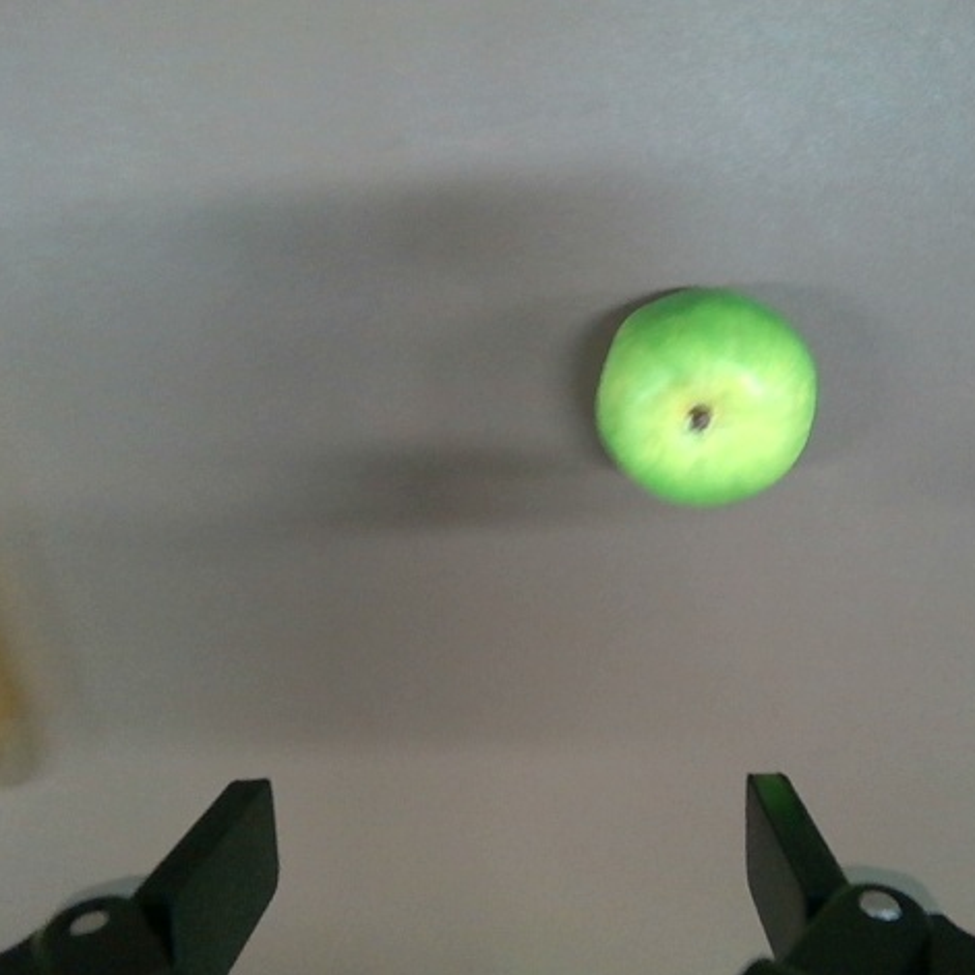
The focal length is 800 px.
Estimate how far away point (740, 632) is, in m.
0.373
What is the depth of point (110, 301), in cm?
33.4
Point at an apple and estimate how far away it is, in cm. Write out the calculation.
Pixel: (706, 396)
Opposite edges: (595, 397), (816, 397)
Apparent size = 816 - 595 = 221 px
True size ≈ 7.7 cm
Distance = focal length · true size / apparent size = 800 · 7.7 / 221 = 27.9 cm
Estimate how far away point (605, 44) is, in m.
0.282
